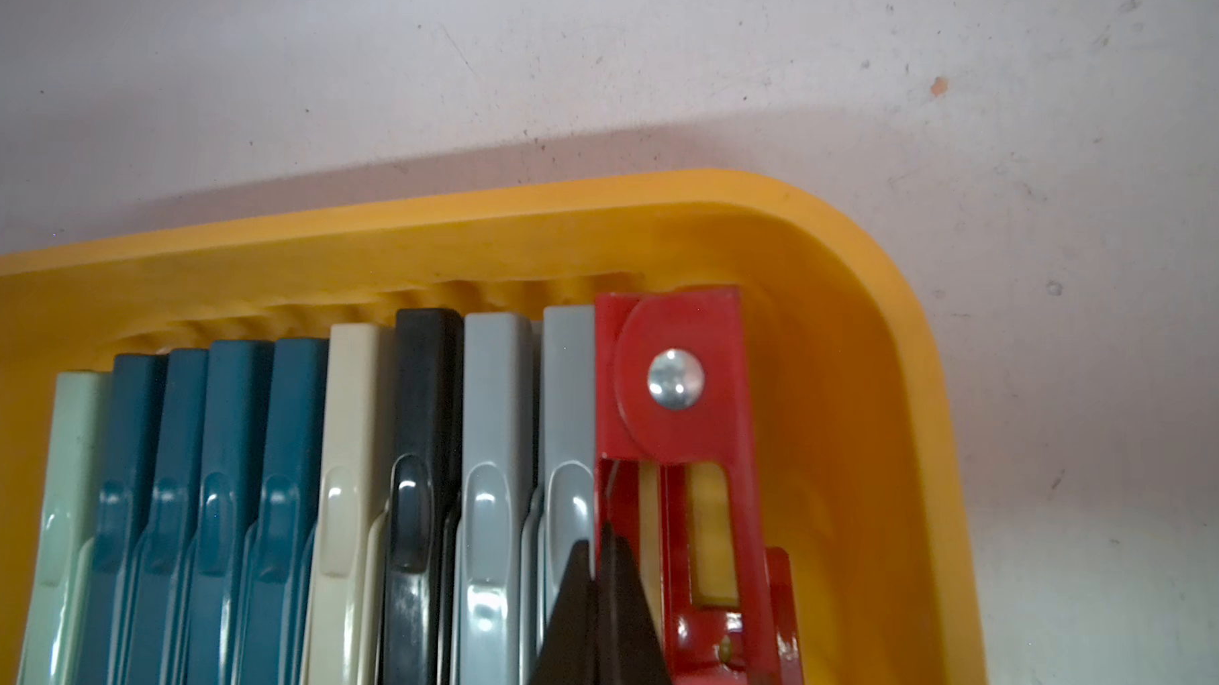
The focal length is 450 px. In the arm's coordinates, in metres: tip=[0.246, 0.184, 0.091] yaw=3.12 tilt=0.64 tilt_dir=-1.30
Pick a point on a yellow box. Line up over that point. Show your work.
Yellow box: at (527, 255)
Going straight down, the gripper lands at: (641, 552)
Offset right in the image ≈ -0.042 m
Offset up in the image ≈ 0.074 m
Image right, in the arm's axes = (cos(yaw), sin(yaw)) = (cos(3.12), sin(3.12)) = (-1.000, 0.022)
Image up, in the arm's axes = (-sin(yaw), cos(yaw)) = (-0.022, -1.000)
Move = offset right × image right + offset up × image up = -0.042 × (-1.000, 0.022) + 0.074 × (-0.022, -1.000) = (0.040, -0.075) m
Target = tip + move = (0.246, 0.184) + (0.040, -0.075) = (0.286, 0.109) m
Length of the move = √(0.040² + (-0.075)²) = 0.085 m
Lined up before moving (within 0.02 m)? 0.085 ≥ 0.02, so no
